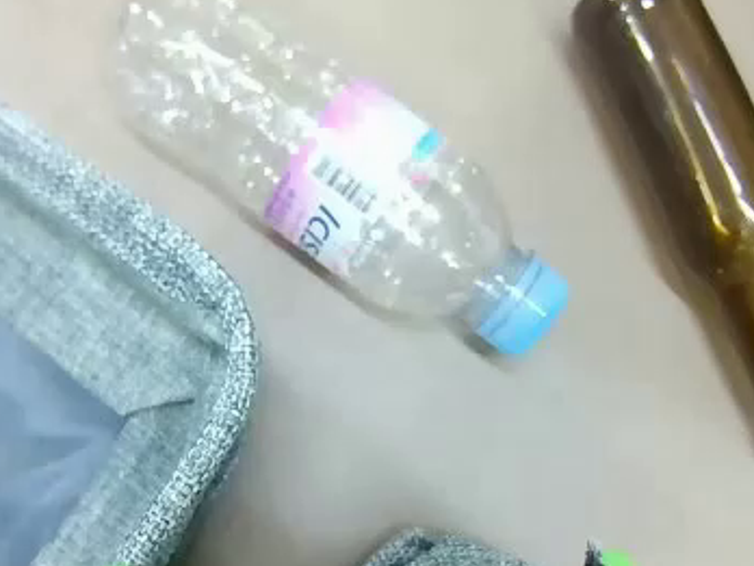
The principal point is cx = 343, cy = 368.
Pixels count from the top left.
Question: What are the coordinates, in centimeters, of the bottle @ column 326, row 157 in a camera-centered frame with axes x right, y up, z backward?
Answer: (-0.5, 6.1, -22.3)

